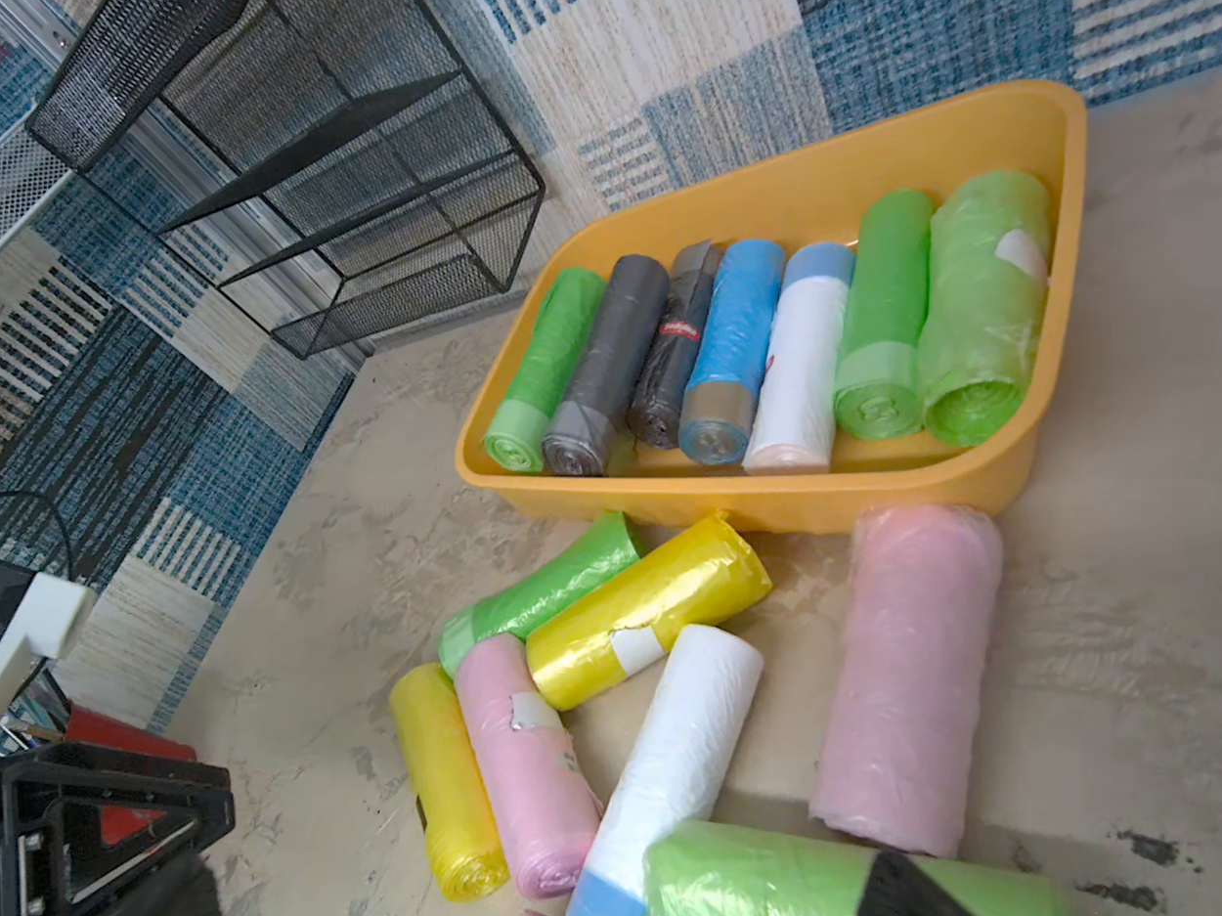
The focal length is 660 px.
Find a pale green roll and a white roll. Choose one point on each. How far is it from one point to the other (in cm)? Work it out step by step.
Pale green roll: pixel (875, 380), depth ≈ 33.6 cm
White roll: pixel (713, 670), depth ≈ 32.0 cm
Difference across the image ≈ 16.0 cm
Depth difference = 33.6 - 32.0 = 1.6 cm
Distance = √(difference across the image² + depth difference²) = √(16.0² + 1.6²) = 16.1 cm
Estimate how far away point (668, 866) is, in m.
0.273
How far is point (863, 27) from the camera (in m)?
0.442
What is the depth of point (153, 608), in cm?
74.1
